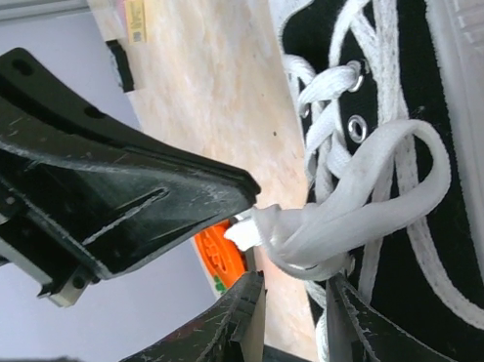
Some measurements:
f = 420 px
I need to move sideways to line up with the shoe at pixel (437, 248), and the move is 0.04 m right.
